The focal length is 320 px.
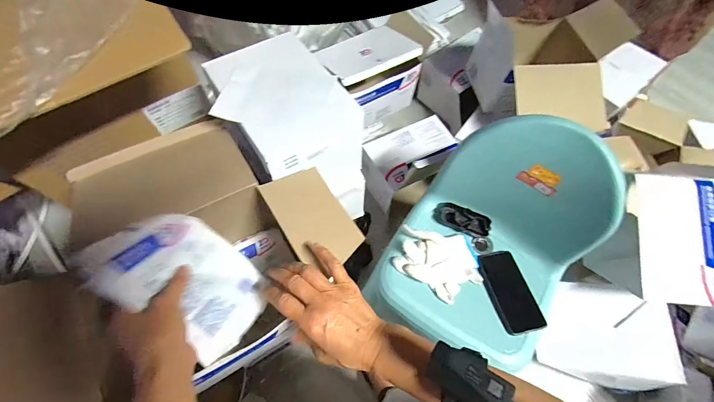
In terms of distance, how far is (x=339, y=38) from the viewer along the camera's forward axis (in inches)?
43.14

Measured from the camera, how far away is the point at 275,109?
21.67 inches

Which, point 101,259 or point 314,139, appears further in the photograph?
point 314,139

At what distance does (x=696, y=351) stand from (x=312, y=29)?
1283 mm

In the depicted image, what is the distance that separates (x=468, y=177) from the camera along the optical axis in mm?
672

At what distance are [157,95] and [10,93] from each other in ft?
0.917

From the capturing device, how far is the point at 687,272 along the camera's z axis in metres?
0.641

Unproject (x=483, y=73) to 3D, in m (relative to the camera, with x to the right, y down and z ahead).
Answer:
(0.362, -0.364, 0.911)

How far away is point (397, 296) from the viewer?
0.620 metres

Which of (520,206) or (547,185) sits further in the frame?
(520,206)

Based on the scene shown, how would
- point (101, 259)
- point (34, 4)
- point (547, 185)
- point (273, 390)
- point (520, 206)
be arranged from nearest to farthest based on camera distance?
1. point (101, 259)
2. point (34, 4)
3. point (547, 185)
4. point (520, 206)
5. point (273, 390)

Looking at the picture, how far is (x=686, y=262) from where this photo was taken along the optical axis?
25.18 inches

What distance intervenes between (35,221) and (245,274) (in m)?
0.761

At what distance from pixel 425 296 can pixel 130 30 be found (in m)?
0.641

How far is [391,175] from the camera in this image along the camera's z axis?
859mm

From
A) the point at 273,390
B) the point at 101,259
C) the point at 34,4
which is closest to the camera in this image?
the point at 101,259

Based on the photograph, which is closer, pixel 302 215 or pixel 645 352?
pixel 302 215

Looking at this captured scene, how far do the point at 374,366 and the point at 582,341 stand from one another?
0.645 m

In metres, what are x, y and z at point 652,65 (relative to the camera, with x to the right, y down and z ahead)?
(0.809, -0.370, 0.872)

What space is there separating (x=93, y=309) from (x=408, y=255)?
500 mm

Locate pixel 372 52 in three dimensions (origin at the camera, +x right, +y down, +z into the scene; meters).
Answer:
(0.040, -0.395, 0.849)

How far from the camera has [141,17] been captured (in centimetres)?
45.4

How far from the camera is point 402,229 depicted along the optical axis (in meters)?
0.673
